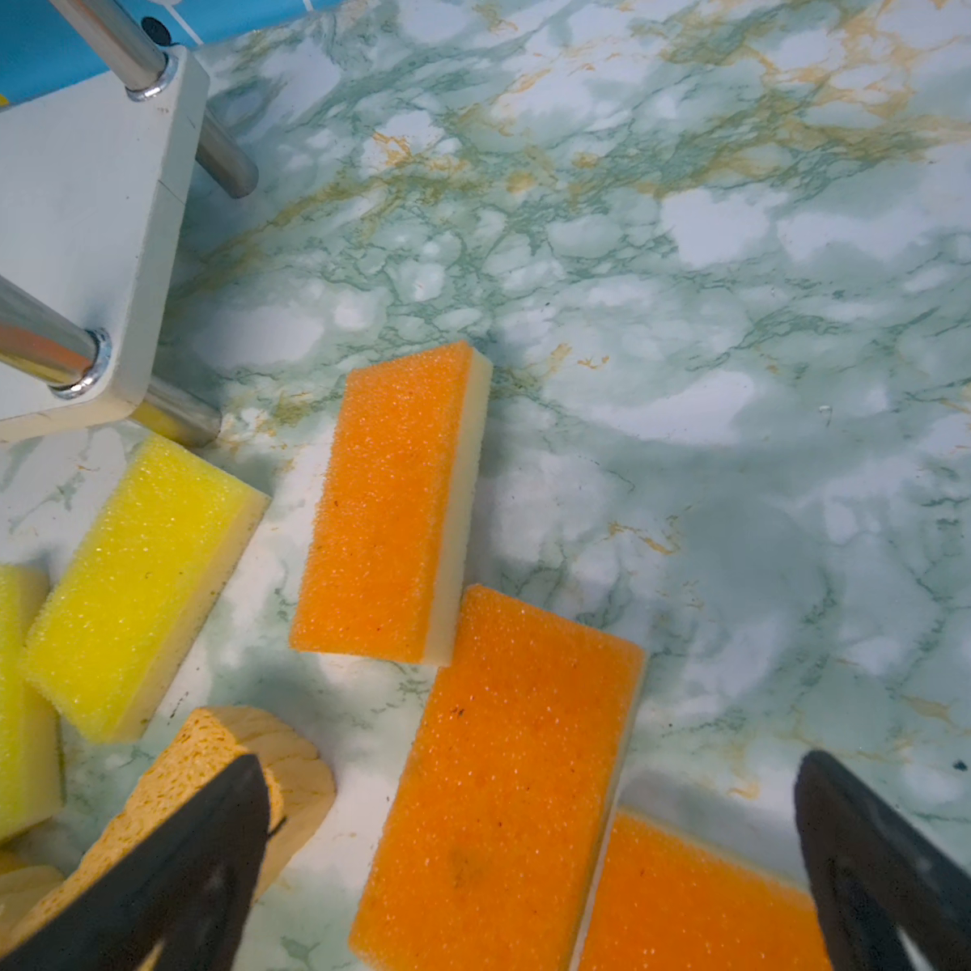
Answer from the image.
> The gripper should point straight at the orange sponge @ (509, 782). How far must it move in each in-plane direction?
0.5 cm left; 7.7 cm down
